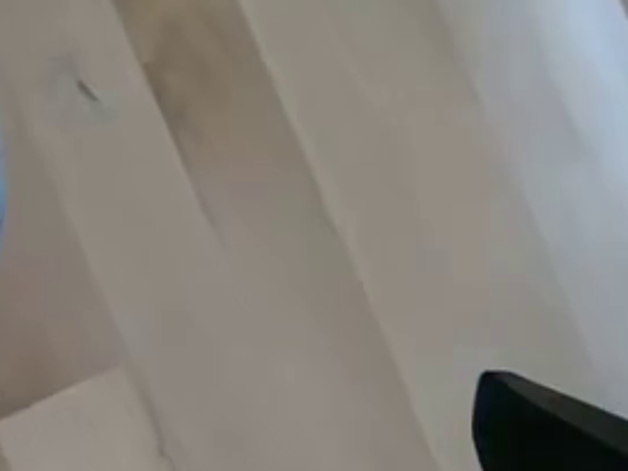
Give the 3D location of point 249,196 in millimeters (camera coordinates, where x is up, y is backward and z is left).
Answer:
(14, -270, 24)

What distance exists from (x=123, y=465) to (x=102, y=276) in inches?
2.36

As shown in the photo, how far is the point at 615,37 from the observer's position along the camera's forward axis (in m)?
0.40

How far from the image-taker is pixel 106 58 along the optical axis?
0.25m

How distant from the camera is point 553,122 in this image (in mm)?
361

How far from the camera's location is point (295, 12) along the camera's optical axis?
0.30m

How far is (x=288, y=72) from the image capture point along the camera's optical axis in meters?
0.29

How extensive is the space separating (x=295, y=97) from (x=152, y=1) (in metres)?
0.06

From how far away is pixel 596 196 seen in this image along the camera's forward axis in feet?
1.20

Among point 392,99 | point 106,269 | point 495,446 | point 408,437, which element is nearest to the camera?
point 495,446

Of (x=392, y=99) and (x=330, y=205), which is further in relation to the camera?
(x=392, y=99)

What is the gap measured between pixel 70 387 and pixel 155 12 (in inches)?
5.30

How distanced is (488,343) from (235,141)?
13.0 cm

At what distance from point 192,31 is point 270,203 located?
2.68 inches

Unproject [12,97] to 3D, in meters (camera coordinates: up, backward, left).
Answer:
(0.045, -0.230, 0.096)

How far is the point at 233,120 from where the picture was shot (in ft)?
0.90

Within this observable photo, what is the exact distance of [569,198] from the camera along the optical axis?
1.167ft

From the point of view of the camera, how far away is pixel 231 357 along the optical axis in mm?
252

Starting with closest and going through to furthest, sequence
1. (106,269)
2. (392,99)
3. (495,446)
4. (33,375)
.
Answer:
(495,446) → (33,375) → (106,269) → (392,99)

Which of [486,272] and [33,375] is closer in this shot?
[33,375]

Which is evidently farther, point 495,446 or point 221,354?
point 221,354

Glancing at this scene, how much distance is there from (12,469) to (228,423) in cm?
7.3

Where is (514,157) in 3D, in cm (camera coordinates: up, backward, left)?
(3.2, -34.3, -8.2)
